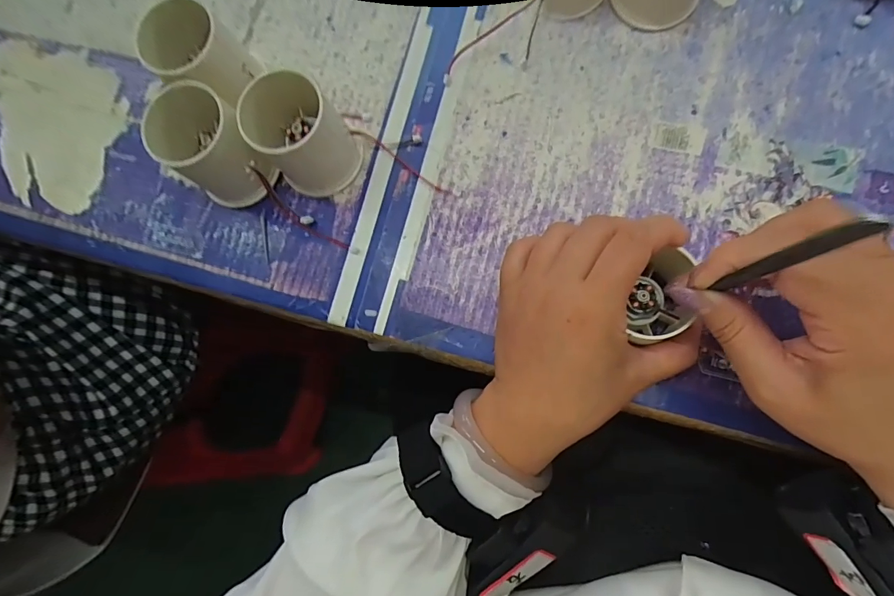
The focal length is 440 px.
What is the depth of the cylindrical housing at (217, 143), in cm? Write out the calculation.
Opposite edges: (155, 96), (260, 201)
True span ≈ 9.1 cm
Span in the image = √((260 − 155)² + (201 − 96)²) = 148 px
Depth = focal length × true span ÷ span in the image = 440 × 9.1 ÷ 148 = 27.1 cm
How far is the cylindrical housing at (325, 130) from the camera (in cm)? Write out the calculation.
Opposite edges: (254, 79), (342, 190)
True span ≈ 8.8 cm
Span in the image = √((342 − 254)² + (190 − 79)²) = 142 px
Depth = focal length × true span ÷ span in the image = 440 × 8.8 ÷ 142 = 27.3 cm
